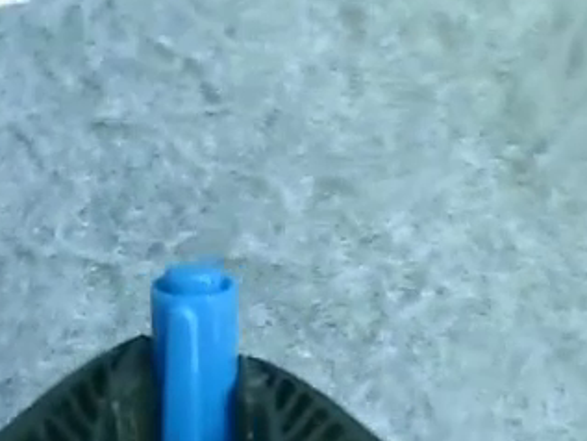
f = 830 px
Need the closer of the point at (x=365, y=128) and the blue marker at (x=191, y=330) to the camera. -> the blue marker at (x=191, y=330)
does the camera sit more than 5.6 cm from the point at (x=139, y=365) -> yes
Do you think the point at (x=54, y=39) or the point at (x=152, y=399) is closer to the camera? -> the point at (x=152, y=399)
